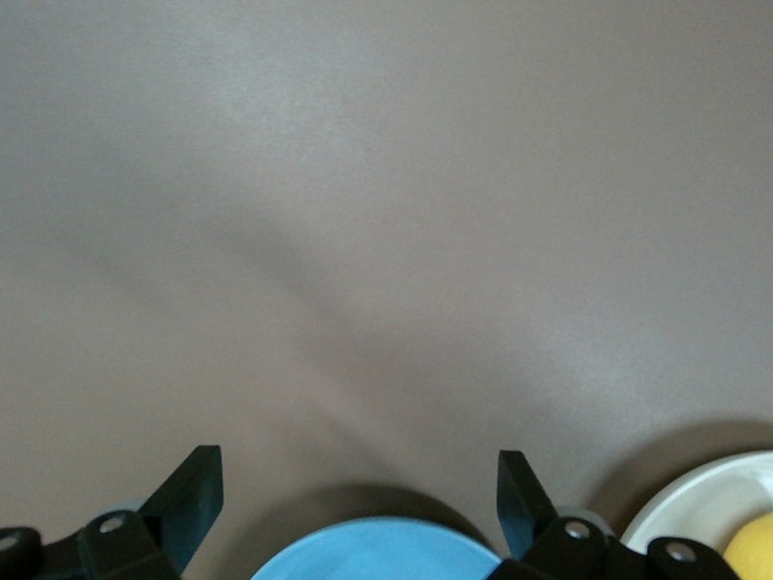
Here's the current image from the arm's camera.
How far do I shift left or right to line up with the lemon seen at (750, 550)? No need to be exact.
For the lemon seen at (750, 550): 8 in to the right.
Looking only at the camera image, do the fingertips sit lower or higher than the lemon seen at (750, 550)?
In the camera image, the fingertips appear higher than the lemon seen at (750, 550).
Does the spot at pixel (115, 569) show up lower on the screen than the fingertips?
Yep.
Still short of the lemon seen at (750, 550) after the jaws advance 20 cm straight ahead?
Nope
